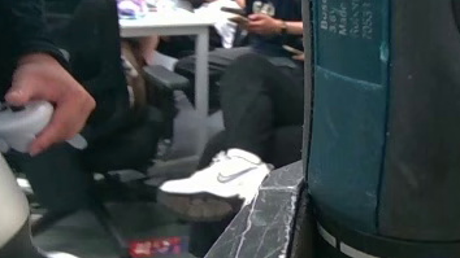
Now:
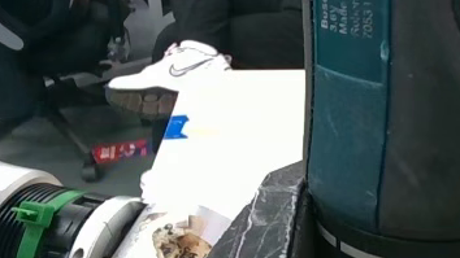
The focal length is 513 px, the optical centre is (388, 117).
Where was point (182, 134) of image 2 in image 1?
hidden
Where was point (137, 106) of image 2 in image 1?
[183, 209]
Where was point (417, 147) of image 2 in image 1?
moved
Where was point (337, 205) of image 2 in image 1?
on the gripper
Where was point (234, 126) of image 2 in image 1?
hidden
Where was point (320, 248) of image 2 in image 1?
on the gripper
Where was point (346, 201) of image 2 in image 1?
on the gripper
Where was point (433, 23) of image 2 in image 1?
on the gripper
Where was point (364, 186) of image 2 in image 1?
on the gripper
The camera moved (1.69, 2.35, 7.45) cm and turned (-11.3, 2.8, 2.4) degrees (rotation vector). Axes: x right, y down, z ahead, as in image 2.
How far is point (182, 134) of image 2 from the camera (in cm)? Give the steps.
Same point in image 1: hidden, so can't triangulate
Depth ≈ 45.9 cm
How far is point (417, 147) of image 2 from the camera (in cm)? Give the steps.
Same point in image 1: it moved, so can't triangulate
Depth ≈ 6.5 cm
